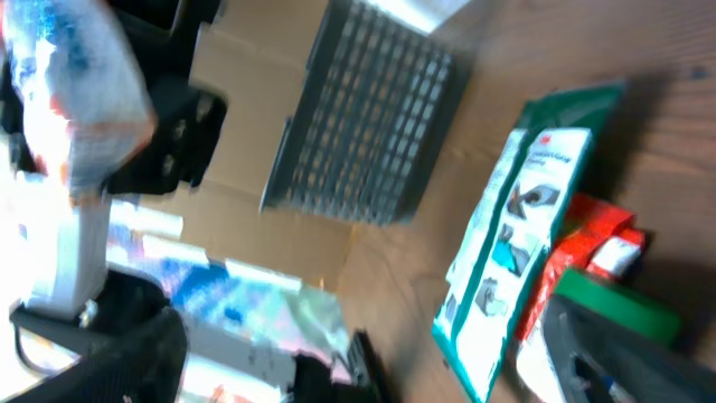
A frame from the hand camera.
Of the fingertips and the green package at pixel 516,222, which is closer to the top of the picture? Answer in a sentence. The green package at pixel 516,222 is closer to the top edge than the fingertips.
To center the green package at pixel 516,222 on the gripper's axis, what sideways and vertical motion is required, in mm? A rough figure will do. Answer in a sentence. It's 145 millimetres right and 83 millimetres down in the gripper's frame.
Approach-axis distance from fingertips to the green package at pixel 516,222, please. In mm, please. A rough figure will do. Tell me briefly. I'd say 219 millimetres.
